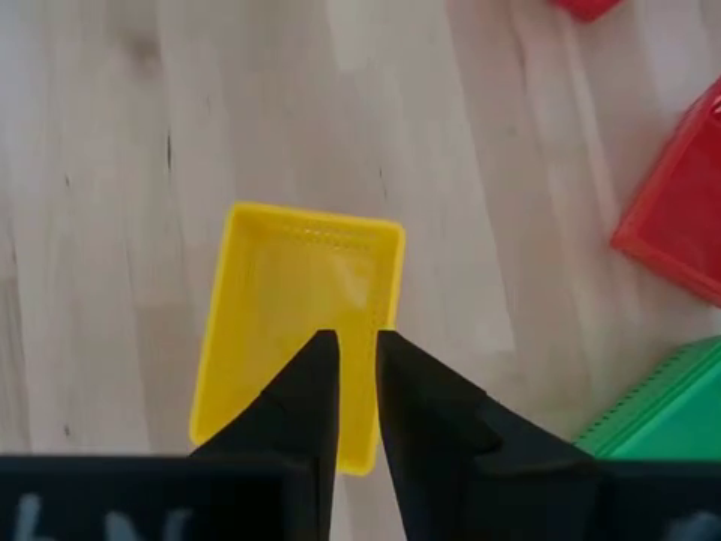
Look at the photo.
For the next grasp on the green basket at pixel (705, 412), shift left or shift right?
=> Right.
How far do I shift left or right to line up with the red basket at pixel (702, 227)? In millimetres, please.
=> 282mm right.
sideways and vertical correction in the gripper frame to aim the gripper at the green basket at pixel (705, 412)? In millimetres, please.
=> 267mm right, 155mm down.
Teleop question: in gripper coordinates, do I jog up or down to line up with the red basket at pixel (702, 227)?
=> Down.
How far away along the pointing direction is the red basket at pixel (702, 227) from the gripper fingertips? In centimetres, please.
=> About 25cm.
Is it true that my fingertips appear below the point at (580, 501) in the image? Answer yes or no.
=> No.
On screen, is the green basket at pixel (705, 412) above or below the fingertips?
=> Below.
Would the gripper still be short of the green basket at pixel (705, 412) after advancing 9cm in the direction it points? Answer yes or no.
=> Yes.
